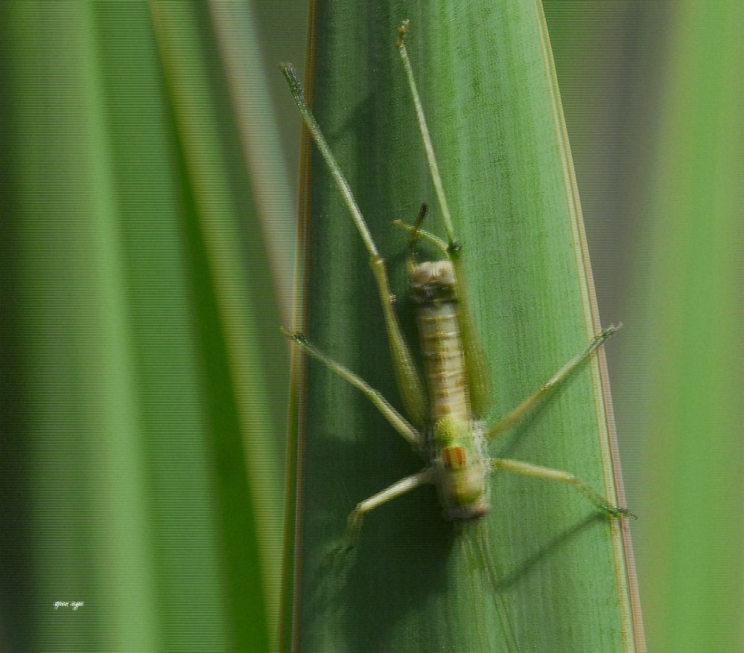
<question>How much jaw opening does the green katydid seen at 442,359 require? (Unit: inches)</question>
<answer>0.5 inches.</answer>
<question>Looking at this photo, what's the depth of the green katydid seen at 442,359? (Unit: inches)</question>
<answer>1.8 inches.</answer>
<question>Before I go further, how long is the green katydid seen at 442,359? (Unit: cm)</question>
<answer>2.5 centimetres.</answer>
